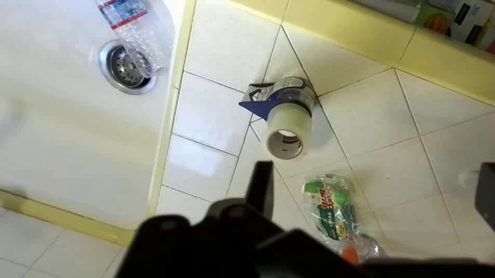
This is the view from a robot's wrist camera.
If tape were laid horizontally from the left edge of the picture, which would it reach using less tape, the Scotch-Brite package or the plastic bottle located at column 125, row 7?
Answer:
the plastic bottle
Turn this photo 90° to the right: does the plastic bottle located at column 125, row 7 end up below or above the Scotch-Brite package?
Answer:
above
